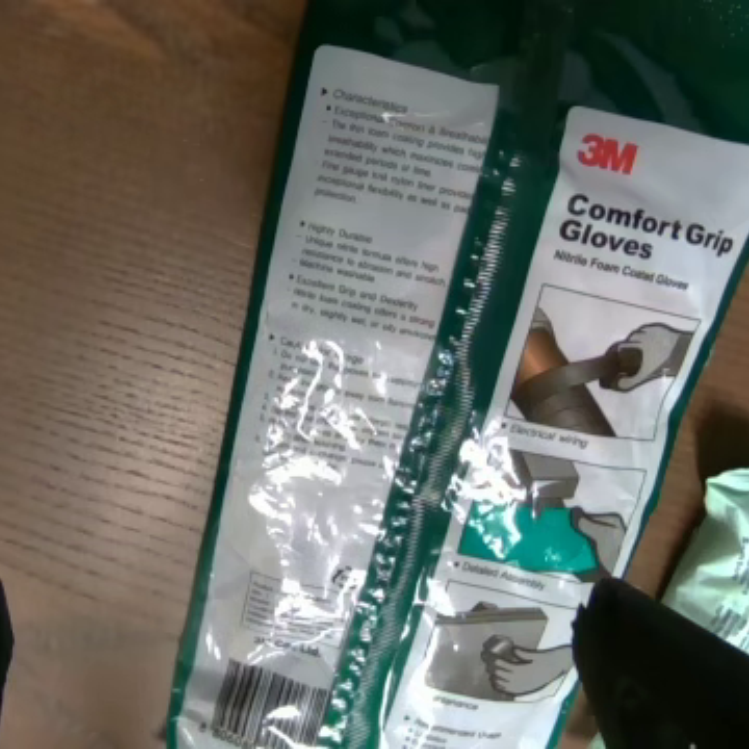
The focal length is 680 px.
Toward the barcode: must the package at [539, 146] shift left or right in the frame? Answer: left
Up or down: where is the package in the image relative to the barcode? Answer: up
Does a forward move of 5 cm take the gripper's fingertips past the package? Yes or no? Answer: no
Would going 4 cm forward take the gripper's fingertips beyond the barcode? Yes or no? Answer: no
